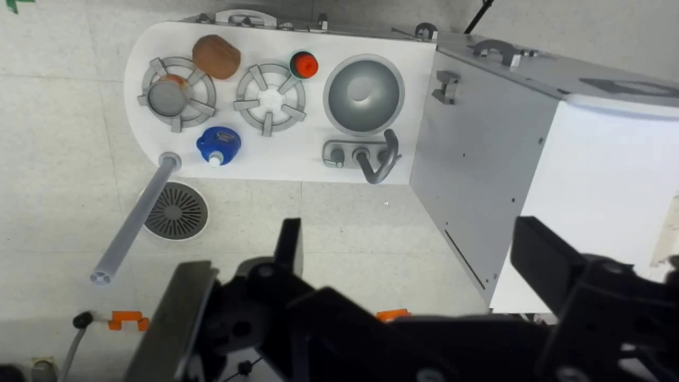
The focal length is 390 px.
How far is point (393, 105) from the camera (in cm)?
76.2
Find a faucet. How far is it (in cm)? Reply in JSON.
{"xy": [388, 157], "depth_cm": 67.4}
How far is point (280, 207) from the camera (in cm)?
131.7
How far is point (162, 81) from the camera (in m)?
0.647
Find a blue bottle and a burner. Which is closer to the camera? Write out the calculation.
Blue bottle: at (218, 144), depth ≈ 72.6 cm
Burner: at (175, 83), depth ≈ 64.9 cm
Depths: 64.9 < 72.6
Closer to the camera: burner
